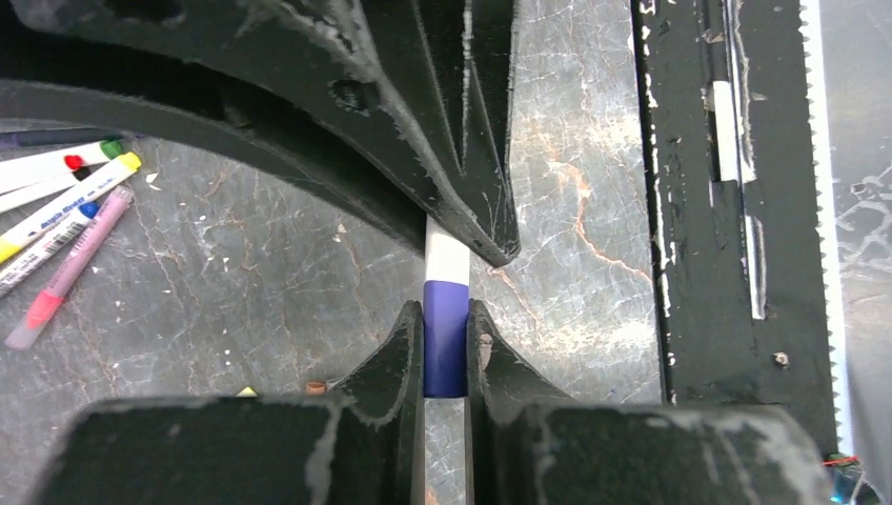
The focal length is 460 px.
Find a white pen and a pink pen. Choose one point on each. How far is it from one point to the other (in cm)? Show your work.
White pen: pixel (20, 268), depth ≈ 28.1 cm
Pink pen: pixel (51, 297), depth ≈ 28.2 cm
Offset across the image ≈ 2.5 cm
Depth offset = 28.2 - 28.1 = 0.1 cm
Distance = √(offset across the image² + depth offset²) = √(2.5² + 0.1²) = 2.5 cm
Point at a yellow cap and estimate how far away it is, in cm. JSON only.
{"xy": [128, 158], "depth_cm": 28.7}
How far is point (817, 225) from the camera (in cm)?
31.4
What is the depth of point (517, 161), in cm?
30.7
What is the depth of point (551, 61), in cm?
30.8
